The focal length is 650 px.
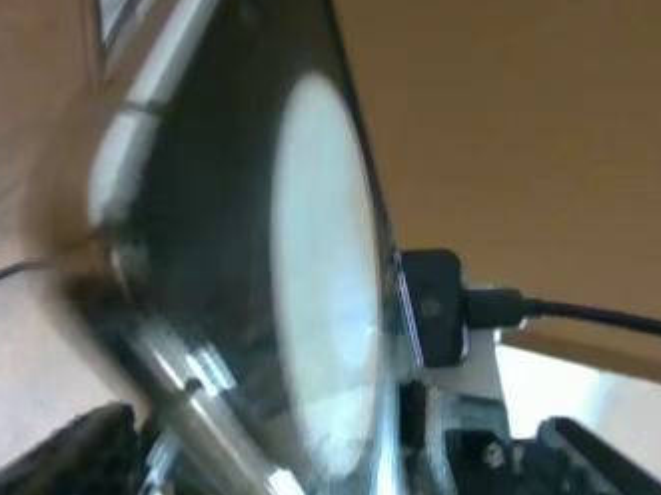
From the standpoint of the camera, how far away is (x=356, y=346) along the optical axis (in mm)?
103

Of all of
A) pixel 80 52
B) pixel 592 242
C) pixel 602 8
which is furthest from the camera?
pixel 592 242

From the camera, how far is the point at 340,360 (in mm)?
93

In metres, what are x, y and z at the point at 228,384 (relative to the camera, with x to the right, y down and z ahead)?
(-0.009, 0.012, 0.056)

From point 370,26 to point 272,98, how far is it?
728mm

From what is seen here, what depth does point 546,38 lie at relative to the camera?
2.342ft

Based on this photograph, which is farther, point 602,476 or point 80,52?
point 80,52

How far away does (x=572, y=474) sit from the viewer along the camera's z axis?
0.295 ft

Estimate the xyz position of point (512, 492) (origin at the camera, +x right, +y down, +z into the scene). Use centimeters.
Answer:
(5.2, 7.0, 18.8)

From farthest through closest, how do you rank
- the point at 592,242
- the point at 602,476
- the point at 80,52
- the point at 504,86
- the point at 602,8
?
the point at 592,242 → the point at 504,86 → the point at 602,8 → the point at 80,52 → the point at 602,476

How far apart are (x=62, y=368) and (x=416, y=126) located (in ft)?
1.666

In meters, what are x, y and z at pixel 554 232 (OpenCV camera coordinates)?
(0.288, -0.020, 0.829)

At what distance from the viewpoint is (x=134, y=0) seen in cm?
42.2

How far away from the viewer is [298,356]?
0.075 metres

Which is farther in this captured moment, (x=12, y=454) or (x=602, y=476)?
(x=12, y=454)

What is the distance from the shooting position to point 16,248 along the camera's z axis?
0.378 metres

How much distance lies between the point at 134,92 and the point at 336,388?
54 millimetres

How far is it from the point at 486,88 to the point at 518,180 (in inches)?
4.95

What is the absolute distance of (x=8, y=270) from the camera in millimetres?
376

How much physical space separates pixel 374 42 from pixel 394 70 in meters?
0.041

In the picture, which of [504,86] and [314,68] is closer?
[314,68]

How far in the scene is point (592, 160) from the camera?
2.527ft
